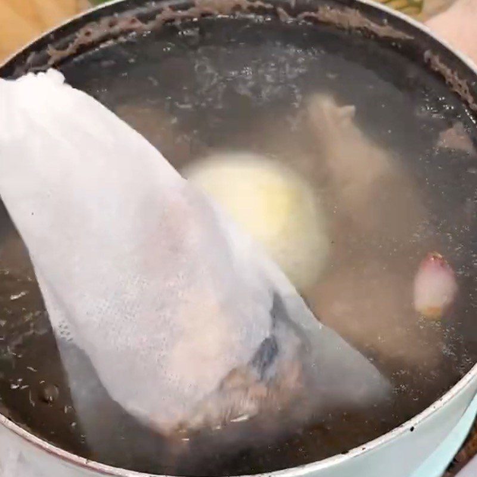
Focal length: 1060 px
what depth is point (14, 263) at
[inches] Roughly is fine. It's about 21 inches away.
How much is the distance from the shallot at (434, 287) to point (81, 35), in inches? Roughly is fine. My estimate is 10 inches.
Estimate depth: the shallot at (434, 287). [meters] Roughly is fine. Somewhere near 0.51 meters.
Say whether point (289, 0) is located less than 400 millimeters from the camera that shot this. no
